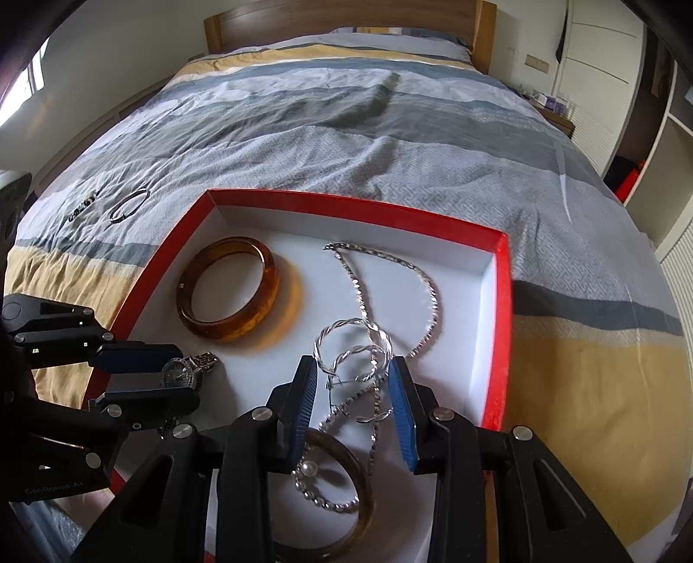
Q1. How far away from the viewer does the surface at 139,253 sit in centimetres? Just the number.
A1. 18.5

Q2. what depth is the surface at 130,263 at
(Unit: centimetres) Just the number.
A2. 17.9

Q3. whether the surface at 226,129 is farther from the viewer than the surface at 469,280
Write 1 for yes and 0 for no.
A3. 1

Q4. Check whether the distance from the camera to the surface at 202,297 is below 32 cm. Write 1 for yes and 0 for no.
A4. 1

Q5. What's the distance between the surface at 469,280 and the surface at 202,297 in centimetres? Just the number.
A5. 17.5

Q6. How far from the camera would you say the surface at 323,416 is in centimetres? Just the number.
A6. 12.1

Q7. Is the surface at 419,391 less than 20 cm from the camera? Write 1 for yes and 0 for no.
A7. 1

